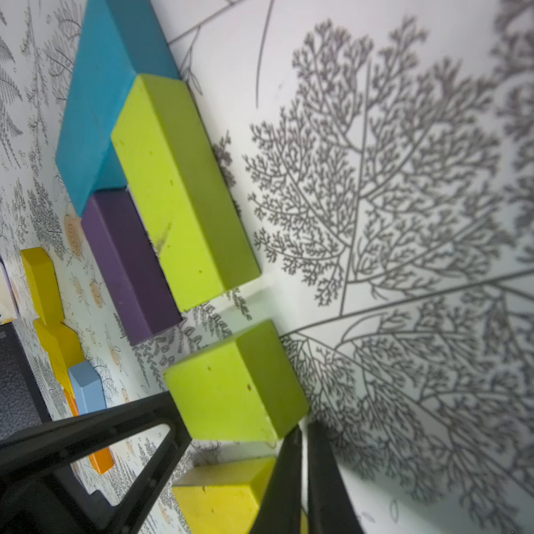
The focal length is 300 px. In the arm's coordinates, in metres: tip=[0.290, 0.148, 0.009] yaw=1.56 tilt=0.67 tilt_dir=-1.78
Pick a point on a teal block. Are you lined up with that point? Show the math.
Teal block: pixel (123, 49)
Where the gripper would land, going straight down: (309, 432)
Offset right in the image ≈ -0.052 m
Offset up in the image ≈ 0.104 m
Image right, in the arm's axes = (cos(yaw), sin(yaw)) = (cos(1.56), sin(1.56)) = (0.011, 1.000)
Image up, in the arm's axes = (-sin(yaw), cos(yaw)) = (-1.000, 0.011)
Move = offset right * image right + offset up * image up = -0.052 * (0.011, 1.000) + 0.104 * (-1.000, 0.011) = (-0.105, -0.051) m
Goal = tip + move = (0.290, 0.148) + (-0.105, -0.051) = (0.185, 0.097) m
Length of the move = sqrt((-0.105)^2 + (-0.051)^2) = 0.117 m
Lined up (within 0.02 m)? 0.117 >= 0.02, so no
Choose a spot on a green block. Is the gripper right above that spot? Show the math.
Green block: pixel (176, 184)
Where the gripper would land, going straight down: (309, 432)
Offset right in the image ≈ -0.035 m
Offset up in the image ≈ 0.073 m
Image right, in the arm's axes = (cos(yaw), sin(yaw)) = (cos(1.56), sin(1.56)) = (0.011, 1.000)
Image up, in the arm's axes = (-sin(yaw), cos(yaw)) = (-1.000, 0.011)
Move = offset right * image right + offset up * image up = -0.035 * (0.011, 1.000) + 0.073 * (-1.000, 0.011) = (-0.073, -0.034) m
Goal = tip + move = (0.290, 0.148) + (-0.073, -0.034) = (0.217, 0.114) m
Length of the move = sqrt((-0.073)^2 + (-0.034)^2) = 0.081 m
Lined up (within 0.02 m)? 0.081 >= 0.02, so no
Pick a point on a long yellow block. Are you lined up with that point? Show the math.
Long yellow block: pixel (34, 256)
Where the gripper would land, going straight down: (309, 432)
Offset right in the image ≈ -0.284 m
Offset up in the image ≈ 0.002 m
Image right, in the arm's axes = (cos(yaw), sin(yaw)) = (cos(1.56), sin(1.56)) = (0.011, 1.000)
Image up, in the arm's axes = (-sin(yaw), cos(yaw)) = (-1.000, 0.011)
Move = offset right * image right + offset up * image up = -0.284 * (0.011, 1.000) + 0.002 * (-1.000, 0.011) = (-0.005, -0.284) m
Goal = tip + move = (0.290, 0.148) + (-0.005, -0.284) = (0.285, -0.136) m
Length of the move = sqrt((-0.005)^2 + (-0.284)^2) = 0.284 m
Lined up (within 0.02 m)? 0.284 >= 0.02, so no
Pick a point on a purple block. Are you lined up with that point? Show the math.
Purple block: pixel (114, 230)
Where the gripper would land, going straight down: (309, 432)
Offset right in the image ≈ -0.092 m
Offset up in the image ≈ 0.052 m
Image right, in the arm's axes = (cos(yaw), sin(yaw)) = (cos(1.56), sin(1.56)) = (0.011, 1.000)
Image up, in the arm's axes = (-sin(yaw), cos(yaw)) = (-1.000, 0.011)
Move = offset right * image right + offset up * image up = -0.092 * (0.011, 1.000) + 0.052 * (-1.000, 0.011) = (-0.053, -0.091) m
Goal = tip + move = (0.290, 0.148) + (-0.053, -0.091) = (0.237, 0.057) m
Length of the move = sqrt((-0.053)^2 + (-0.091)^2) = 0.105 m
Lined up (within 0.02 m)? 0.105 >= 0.02, so no
